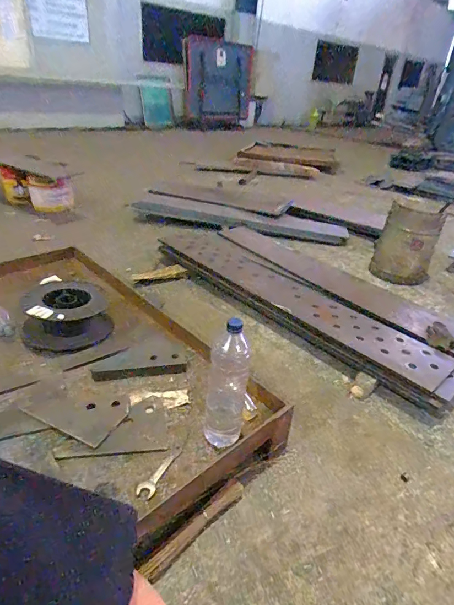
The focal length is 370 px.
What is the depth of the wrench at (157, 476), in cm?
81.5
